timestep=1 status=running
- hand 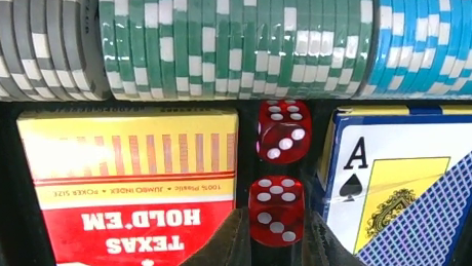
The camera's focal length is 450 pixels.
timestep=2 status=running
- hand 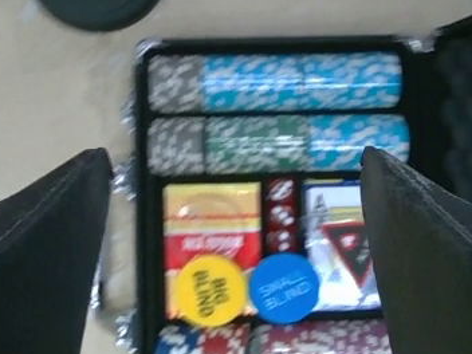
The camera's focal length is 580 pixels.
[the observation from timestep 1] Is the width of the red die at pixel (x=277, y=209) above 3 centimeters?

no

